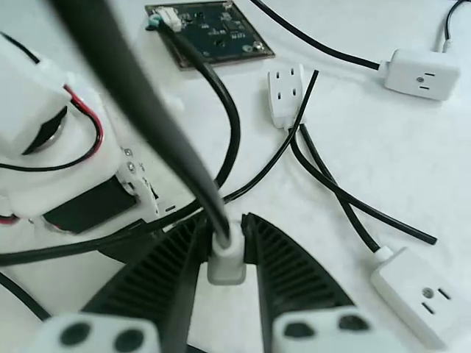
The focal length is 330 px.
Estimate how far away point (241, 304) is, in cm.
19.3
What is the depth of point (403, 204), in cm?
21.7
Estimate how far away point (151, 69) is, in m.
0.321
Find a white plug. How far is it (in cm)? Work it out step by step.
Location: (224, 267)
Endpoints: (211, 253), (243, 253)
Size in pixels = 243 - 211 = 32 px
True size ≈ 1.2 cm
Distance from the camera = focal length * true size / size in pixels = 330 * 1.2 / 32 = 12.4 cm
